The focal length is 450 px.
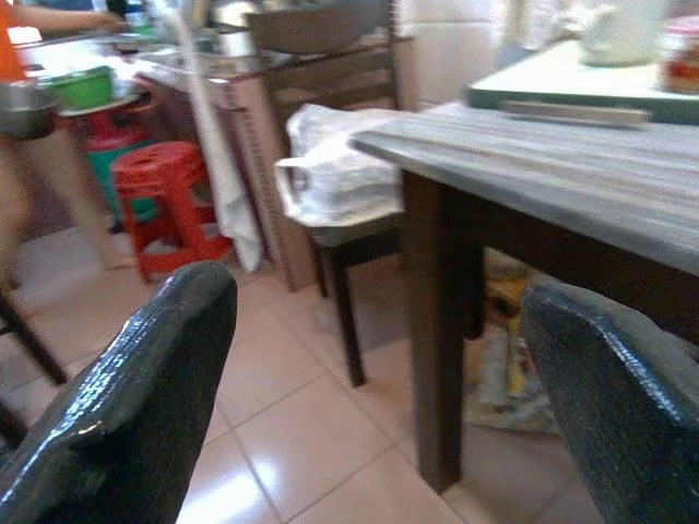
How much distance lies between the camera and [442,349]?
1.985 feet

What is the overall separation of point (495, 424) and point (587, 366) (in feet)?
3.136

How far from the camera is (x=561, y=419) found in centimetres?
8.5

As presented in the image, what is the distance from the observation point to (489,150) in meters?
0.406

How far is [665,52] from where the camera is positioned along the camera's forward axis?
0.410m

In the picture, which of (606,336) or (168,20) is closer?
(606,336)

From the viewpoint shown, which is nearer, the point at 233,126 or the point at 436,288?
the point at 436,288

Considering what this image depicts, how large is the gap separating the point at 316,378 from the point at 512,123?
823 mm

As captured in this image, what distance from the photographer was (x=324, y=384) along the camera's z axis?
3.563ft

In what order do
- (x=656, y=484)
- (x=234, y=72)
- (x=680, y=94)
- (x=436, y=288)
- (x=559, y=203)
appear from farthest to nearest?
(x=234, y=72) → (x=436, y=288) → (x=680, y=94) → (x=559, y=203) → (x=656, y=484)

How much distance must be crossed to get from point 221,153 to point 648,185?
3.657ft

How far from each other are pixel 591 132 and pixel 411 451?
72.8 cm

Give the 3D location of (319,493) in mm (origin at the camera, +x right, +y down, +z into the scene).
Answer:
(-66, 463, 871)

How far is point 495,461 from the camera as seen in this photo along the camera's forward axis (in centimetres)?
88.1

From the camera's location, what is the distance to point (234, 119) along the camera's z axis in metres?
1.124

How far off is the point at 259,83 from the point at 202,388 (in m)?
1.073

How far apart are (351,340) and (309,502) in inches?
13.01

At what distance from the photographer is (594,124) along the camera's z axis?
426mm

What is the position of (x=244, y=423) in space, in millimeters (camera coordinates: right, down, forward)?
(-253, 378, 1025)

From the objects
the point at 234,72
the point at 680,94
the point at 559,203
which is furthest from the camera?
the point at 234,72

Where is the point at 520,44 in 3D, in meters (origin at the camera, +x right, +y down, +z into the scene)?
(0.364, -0.471, 0.950)

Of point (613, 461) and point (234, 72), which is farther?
point (234, 72)

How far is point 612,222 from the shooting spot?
0.909ft
